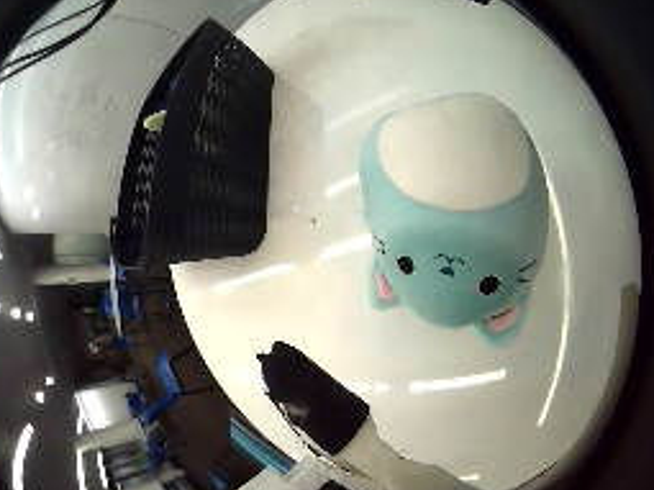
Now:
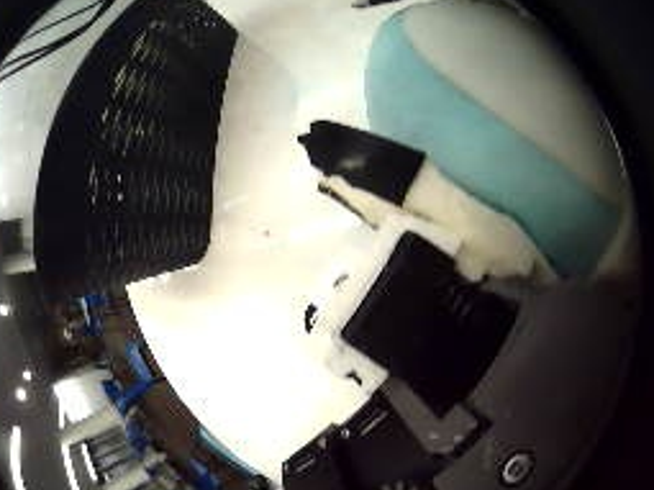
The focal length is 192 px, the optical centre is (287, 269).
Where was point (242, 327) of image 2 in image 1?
[290, 296]
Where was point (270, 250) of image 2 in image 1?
[315, 230]
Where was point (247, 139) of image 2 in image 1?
[293, 156]
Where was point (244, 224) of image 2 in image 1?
[294, 215]
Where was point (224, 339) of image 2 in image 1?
[273, 312]
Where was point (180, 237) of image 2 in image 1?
[246, 224]
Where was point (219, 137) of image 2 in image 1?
[270, 155]
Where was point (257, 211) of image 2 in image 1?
[304, 205]
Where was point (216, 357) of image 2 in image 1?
[264, 332]
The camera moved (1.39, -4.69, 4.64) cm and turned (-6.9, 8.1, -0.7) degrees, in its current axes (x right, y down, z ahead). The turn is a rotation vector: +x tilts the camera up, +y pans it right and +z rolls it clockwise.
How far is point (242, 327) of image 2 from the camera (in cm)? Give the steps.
Match in image 1: (290, 296)
Lens distortion: small
Corrected for the turn = (290, 296) rotated by (6.9, -8.1, 0.7) degrees = (263, 273)
Shift in y = 273 - 327 = -54 px
Pixels from centre = 273 - 269 = 4 px
Depth = (focal length × move down - pixels from centre × move ahead) / shift = (192 × (-4.69) - 4 × 4.64) / (-54) = (-900.48 - 18.56) / (-54) = -919.04 / (-54) = 17.0 cm
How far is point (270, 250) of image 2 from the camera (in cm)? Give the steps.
Match in image 1: (315, 230)
Lens distortion: small
Corrected for the turn = (315, 230) rotated by (6.9, -8.1, 0.7) degrees = (289, 206)
Shift in y = 206 - 250 = -44 px
Pixels from centre = 206 - 269 = -63 px
Depth = (focal length × move down - pixels from centre × move ahead) / shift = (192 × (-4.69) - (-63) × 4.64) / (-44) = (-900.48 - (-292.32)) / (-44) = -608.16 / (-44) = 13.8 cm
